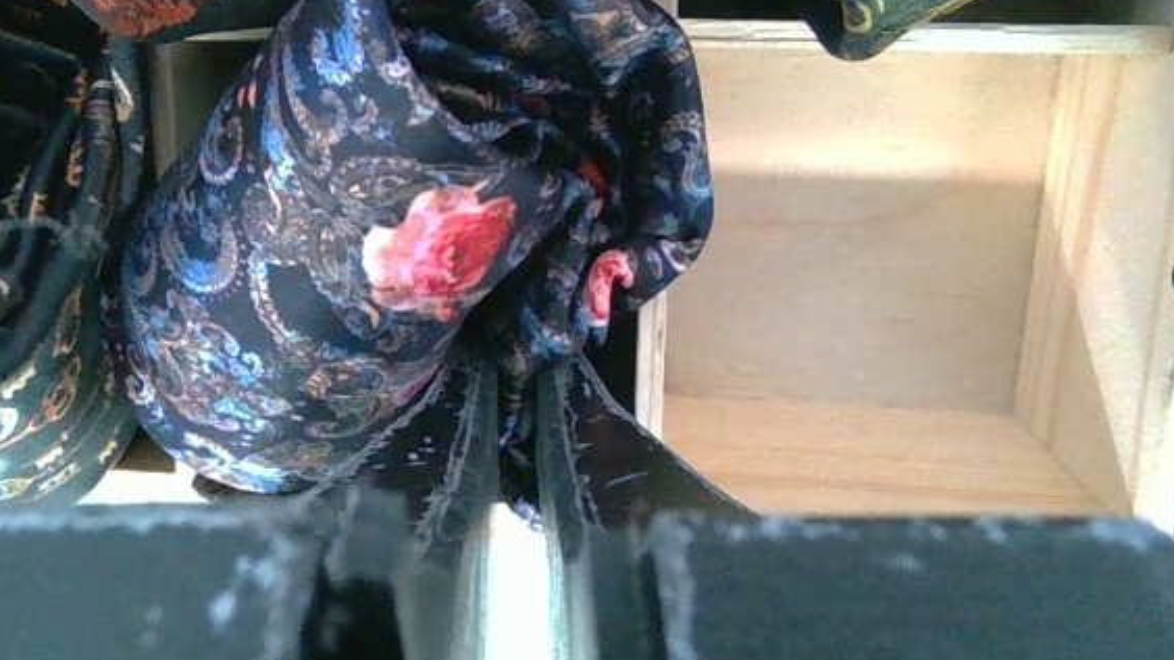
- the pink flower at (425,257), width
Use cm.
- 1.4 cm
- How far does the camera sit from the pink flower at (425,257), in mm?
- 99 mm
